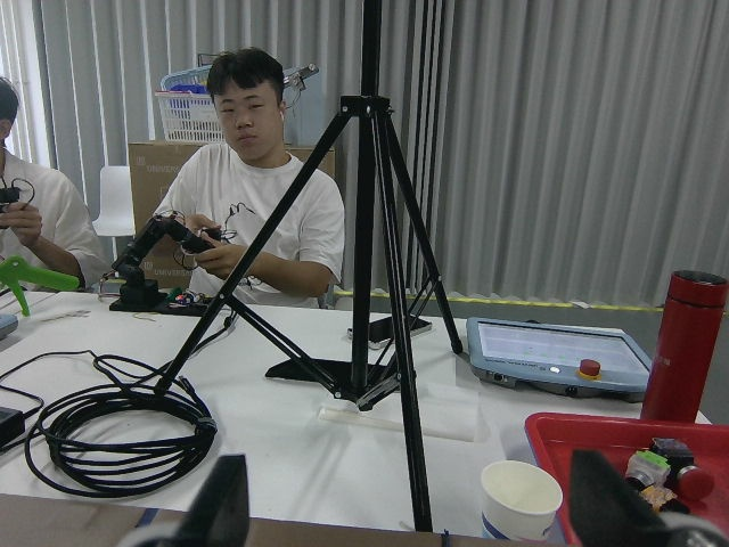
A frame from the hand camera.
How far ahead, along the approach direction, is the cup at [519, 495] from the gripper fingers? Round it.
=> 12 in
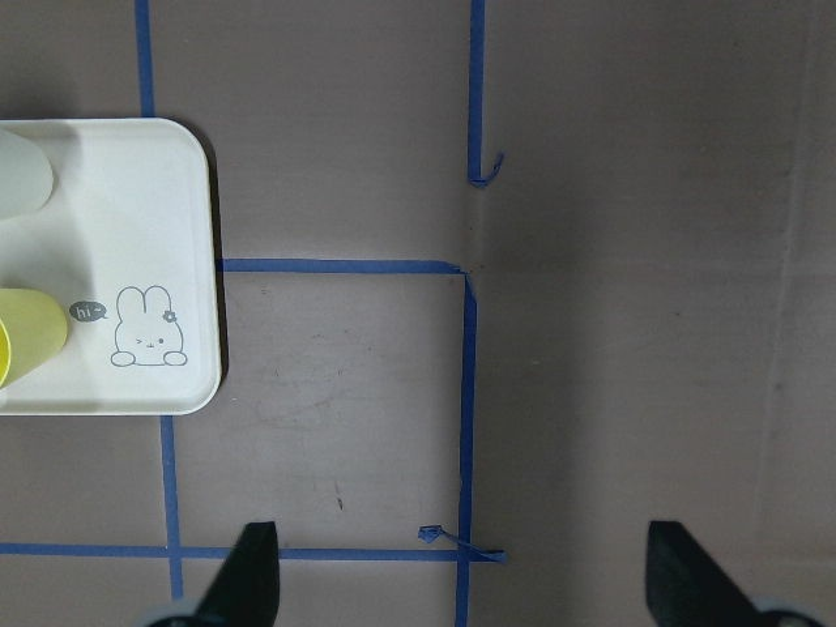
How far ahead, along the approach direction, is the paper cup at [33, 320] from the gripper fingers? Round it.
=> 10 in
